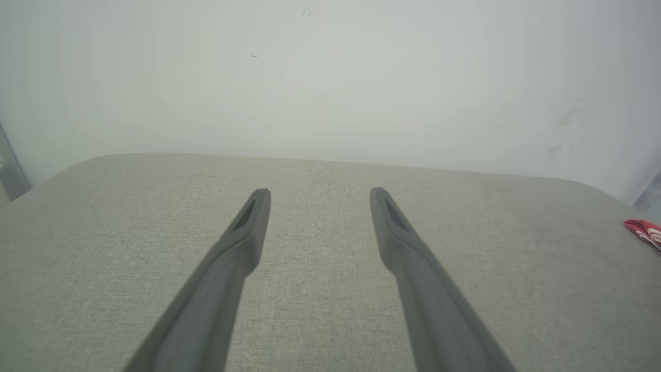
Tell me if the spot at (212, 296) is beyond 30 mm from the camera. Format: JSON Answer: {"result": true}
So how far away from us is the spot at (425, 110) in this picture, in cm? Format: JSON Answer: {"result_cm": 64.3}
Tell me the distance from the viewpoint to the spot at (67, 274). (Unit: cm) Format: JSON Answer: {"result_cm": 21.9}
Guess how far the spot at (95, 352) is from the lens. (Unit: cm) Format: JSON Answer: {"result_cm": 17.0}
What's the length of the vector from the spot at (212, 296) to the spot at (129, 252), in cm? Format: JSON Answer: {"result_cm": 25.5}
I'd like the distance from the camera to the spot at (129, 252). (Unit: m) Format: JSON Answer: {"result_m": 0.246}
